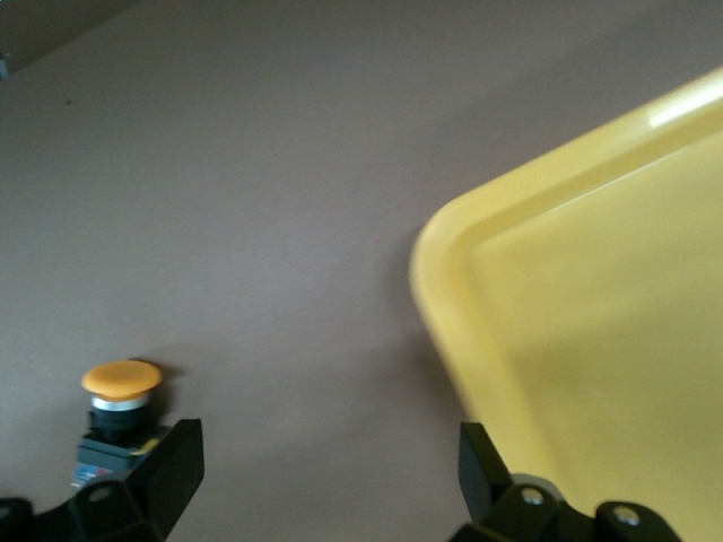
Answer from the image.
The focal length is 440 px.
The yellow tray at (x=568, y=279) sits 14.0 cm from the gripper's fingertips.
In the photo, the yellow button is found to the left of the gripper.
The remaining forward travel before the fingers are even with the yellow button is 8.3 cm.
